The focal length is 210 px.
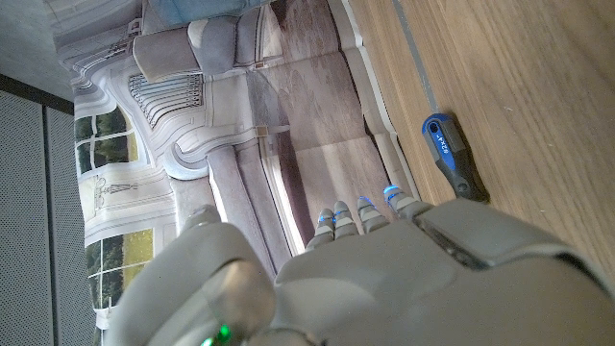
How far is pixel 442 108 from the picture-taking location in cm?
27.2

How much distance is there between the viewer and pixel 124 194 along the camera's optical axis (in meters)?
0.57

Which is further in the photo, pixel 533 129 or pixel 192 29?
pixel 192 29

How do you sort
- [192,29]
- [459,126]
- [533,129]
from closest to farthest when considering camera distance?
[533,129] < [459,126] < [192,29]

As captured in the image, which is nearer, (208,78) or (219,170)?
(219,170)

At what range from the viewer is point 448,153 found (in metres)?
0.24

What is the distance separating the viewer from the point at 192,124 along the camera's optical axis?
18.37 inches

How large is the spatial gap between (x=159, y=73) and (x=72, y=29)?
42.9 centimetres

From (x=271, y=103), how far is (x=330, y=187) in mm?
229

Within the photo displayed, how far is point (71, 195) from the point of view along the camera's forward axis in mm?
1104

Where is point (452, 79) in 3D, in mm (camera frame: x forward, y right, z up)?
(240, 162, 108)

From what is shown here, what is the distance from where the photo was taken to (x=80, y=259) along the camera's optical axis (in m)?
1.07

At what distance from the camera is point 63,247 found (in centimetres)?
104.1

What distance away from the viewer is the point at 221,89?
0.51 m

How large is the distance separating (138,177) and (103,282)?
248 millimetres

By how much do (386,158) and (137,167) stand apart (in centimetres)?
66.0

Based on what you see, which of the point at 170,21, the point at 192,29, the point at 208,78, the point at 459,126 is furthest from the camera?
the point at 170,21

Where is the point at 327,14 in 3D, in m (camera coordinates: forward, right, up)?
(0.542, 0.048, 0.395)

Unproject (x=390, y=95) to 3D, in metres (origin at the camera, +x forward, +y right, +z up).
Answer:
(0.433, 0.167, 0.164)

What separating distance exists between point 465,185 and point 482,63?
0.358 ft

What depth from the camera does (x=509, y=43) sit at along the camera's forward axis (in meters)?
0.17

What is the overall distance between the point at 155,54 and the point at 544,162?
29.78 inches

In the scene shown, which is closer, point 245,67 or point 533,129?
point 533,129
